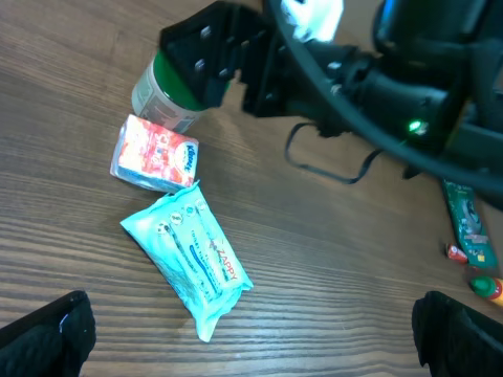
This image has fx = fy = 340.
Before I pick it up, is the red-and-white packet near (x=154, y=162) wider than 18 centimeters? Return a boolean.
False
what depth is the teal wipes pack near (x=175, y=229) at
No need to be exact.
About 29 centimeters
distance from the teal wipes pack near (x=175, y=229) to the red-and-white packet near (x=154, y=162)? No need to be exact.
About 6 centimeters
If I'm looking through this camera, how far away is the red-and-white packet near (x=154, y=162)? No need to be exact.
About 30 centimeters
